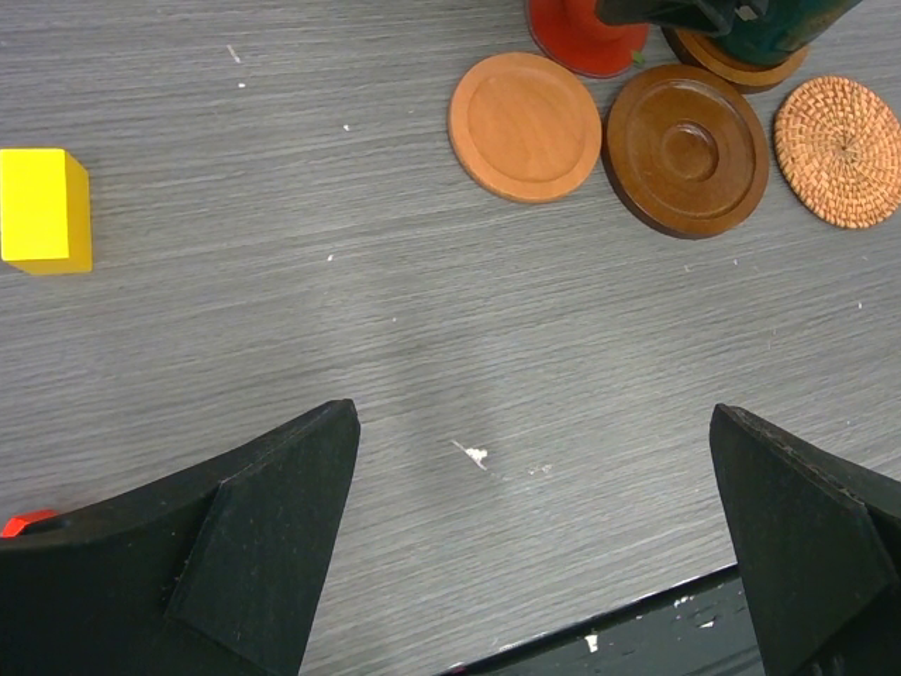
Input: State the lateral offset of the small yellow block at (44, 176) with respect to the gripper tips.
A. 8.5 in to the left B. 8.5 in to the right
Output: A.
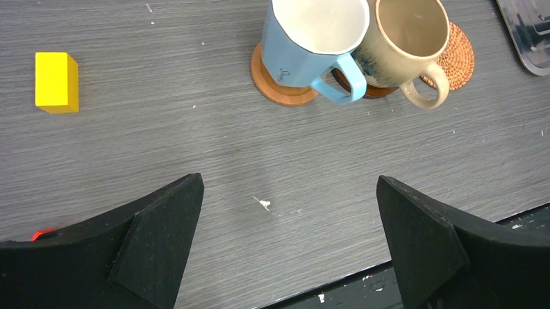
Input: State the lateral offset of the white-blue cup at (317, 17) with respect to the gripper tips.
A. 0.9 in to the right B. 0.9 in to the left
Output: A.
